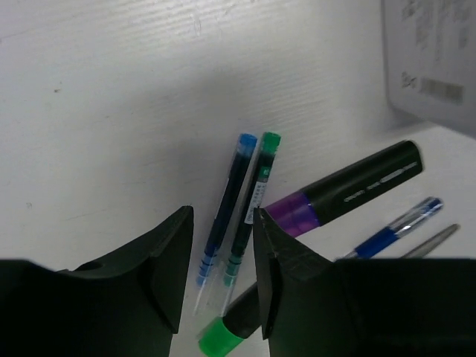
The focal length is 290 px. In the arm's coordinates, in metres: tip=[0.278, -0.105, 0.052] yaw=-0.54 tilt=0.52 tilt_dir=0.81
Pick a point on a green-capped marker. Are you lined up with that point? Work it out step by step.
Green-capped marker: pixel (224, 335)
Spot straight below the gripper: (216, 186)
Gap right in the picture ~ 0.003 m
Gap up in the picture ~ -0.120 m
Picture right, in the arm's axes = (cos(yaw), sin(yaw)) = (cos(-0.54), sin(-0.54)) = (0.858, -0.514)
Picture up, in the arm's axes = (-sin(yaw), cos(yaw)) = (0.514, 0.858)
Move = gap right * picture right + gap up * picture up = 0.003 * (0.858, -0.514) + (-0.120) * (0.514, 0.858) = (-0.059, -0.105) m
New position = tip + move = (0.278, -0.105) + (-0.059, -0.105) = (0.219, -0.210) m
Length of the move = sqrt((-0.059)**2 + (-0.105)**2) = 0.120 m
Lined up (within 0.02 m)? 0.120 >= 0.02, so no
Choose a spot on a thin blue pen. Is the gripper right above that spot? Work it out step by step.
Thin blue pen: pixel (224, 209)
Spot straight below the gripper: (216, 186)
Gap right in the picture ~ 0.004 m
Gap up in the picture ~ -0.014 m
Picture right, in the arm's axes = (cos(yaw), sin(yaw)) = (cos(-0.54), sin(-0.54)) = (0.858, -0.514)
Picture up, in the arm's axes = (-sin(yaw), cos(yaw)) = (0.514, 0.858)
Move = gap right * picture right + gap up * picture up = 0.004 * (0.858, -0.514) + (-0.014) * (0.514, 0.858) = (-0.004, -0.014) m
New position = tip + move = (0.278, -0.105) + (-0.004, -0.014) = (0.274, -0.119) m
Length of the move = sqrt((-0.004)**2 + (-0.014)**2) = 0.015 m
Lined up (within 0.02 m)? 0.015 < 0.02, so yes
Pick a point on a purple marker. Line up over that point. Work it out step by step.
Purple marker: pixel (349, 190)
Spot straight below the gripper: (216, 186)
Gap right in the picture ~ 0.080 m
Gap up in the picture ~ 0.001 m
Picture right, in the arm's axes = (cos(yaw), sin(yaw)) = (cos(-0.54), sin(-0.54)) = (0.858, -0.514)
Picture up, in the arm's axes = (-sin(yaw), cos(yaw)) = (0.514, 0.858)
Move = gap right * picture right + gap up * picture up = 0.080 * (0.858, -0.514) + 0.001 * (0.514, 0.858) = (0.069, -0.040) m
New position = tip + move = (0.278, -0.105) + (0.069, -0.040) = (0.347, -0.145) m
Length of the move = sqrt(0.069**2 + (-0.040)**2) = 0.080 m
Lined up before moving (within 0.02 m)? 0.080 >= 0.02, so no
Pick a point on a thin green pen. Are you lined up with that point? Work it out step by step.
Thin green pen: pixel (252, 195)
Spot straight below the gripper: (216, 186)
Gap right in the picture ~ 0.022 m
Gap up in the picture ~ -0.004 m
Picture right, in the arm's axes = (cos(yaw), sin(yaw)) = (cos(-0.54), sin(-0.54)) = (0.858, -0.514)
Picture up, in the arm's axes = (-sin(yaw), cos(yaw)) = (0.514, 0.858)
Move = gap right * picture right + gap up * picture up = 0.022 * (0.858, -0.514) + (-0.004) * (0.514, 0.858) = (0.017, -0.015) m
New position = tip + move = (0.278, -0.105) + (0.017, -0.015) = (0.295, -0.120) m
Length of the move = sqrt(0.017**2 + (-0.015)**2) = 0.023 m
Lined up (within 0.02 m)? 0.023 >= 0.02, so no
